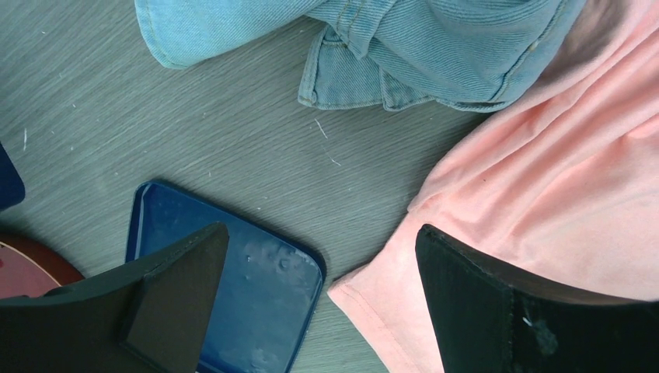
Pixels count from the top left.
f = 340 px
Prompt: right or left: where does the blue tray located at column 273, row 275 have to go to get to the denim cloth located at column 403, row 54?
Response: right

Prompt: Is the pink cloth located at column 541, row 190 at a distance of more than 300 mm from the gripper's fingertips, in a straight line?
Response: no

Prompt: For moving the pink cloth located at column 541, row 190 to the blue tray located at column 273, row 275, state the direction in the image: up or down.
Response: down

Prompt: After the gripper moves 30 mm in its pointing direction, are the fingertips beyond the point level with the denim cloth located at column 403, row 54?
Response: no

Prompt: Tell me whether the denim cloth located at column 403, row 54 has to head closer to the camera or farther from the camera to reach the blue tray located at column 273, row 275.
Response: farther

